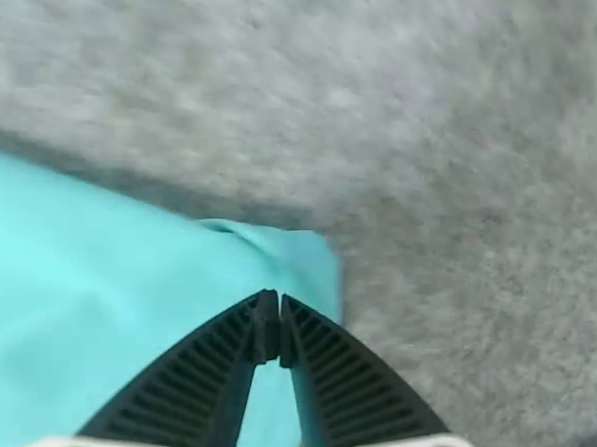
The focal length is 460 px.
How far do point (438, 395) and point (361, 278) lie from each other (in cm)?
5.5

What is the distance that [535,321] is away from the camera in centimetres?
16.6

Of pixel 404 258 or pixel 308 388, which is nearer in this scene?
pixel 308 388

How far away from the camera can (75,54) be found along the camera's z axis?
137mm

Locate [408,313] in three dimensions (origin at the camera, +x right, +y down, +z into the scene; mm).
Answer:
(39, 32, 161)

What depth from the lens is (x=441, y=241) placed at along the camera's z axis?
0.16 metres

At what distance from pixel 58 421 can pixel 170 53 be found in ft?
0.40

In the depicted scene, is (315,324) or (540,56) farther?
(540,56)

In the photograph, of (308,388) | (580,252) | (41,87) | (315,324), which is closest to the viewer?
(308,388)

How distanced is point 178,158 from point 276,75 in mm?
40

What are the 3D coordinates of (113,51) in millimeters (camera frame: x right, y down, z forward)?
(-54, -50, 137)

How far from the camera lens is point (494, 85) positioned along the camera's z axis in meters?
0.15

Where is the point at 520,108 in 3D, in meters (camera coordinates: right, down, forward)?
(0.072, -0.037, 0.150)

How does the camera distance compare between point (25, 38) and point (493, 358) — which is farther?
point (493, 358)

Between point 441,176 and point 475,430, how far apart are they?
99mm

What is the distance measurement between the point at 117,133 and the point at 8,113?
1.22 inches

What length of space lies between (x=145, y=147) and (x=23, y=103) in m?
0.04

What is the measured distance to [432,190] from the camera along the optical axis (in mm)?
153

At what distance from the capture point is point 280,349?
0.12 metres

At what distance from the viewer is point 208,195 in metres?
0.15

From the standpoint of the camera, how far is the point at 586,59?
149 millimetres

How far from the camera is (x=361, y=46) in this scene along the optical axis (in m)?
0.14

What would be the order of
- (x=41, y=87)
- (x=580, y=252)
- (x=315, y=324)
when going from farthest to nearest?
(x=580, y=252) → (x=41, y=87) → (x=315, y=324)
